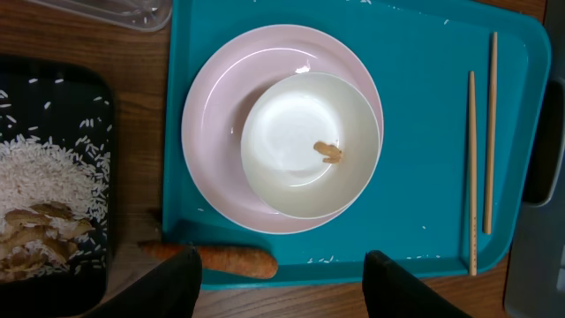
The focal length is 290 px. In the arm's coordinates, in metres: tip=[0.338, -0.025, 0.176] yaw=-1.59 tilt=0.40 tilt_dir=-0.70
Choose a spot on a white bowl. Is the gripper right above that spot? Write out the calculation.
White bowl: at (312, 109)
Where the gripper would land: (232, 169)
Gap right in the picture ≈ 0.076 m
Gap up in the picture ≈ 0.054 m
Picture right, in the arm's axes = (cos(yaw), sin(yaw)) = (cos(-1.59), sin(-1.59)) = (-0.019, -1.000)
Picture up, in the arm's axes = (-sin(yaw), cos(yaw)) = (1.000, -0.019)
Move = gap right × picture right + gap up × picture up = 0.076 × (-0.019, -1.000) + 0.054 × (1.000, -0.019) = (0.053, -0.077) m
New position = tip + move = (0.338, -0.025) + (0.053, -0.077) = (0.391, -0.102) m
Length of the move = √(0.053² + (-0.077)²) = 0.093 m
Lined up (within 0.02 m)? 0.093 ≥ 0.02, so no
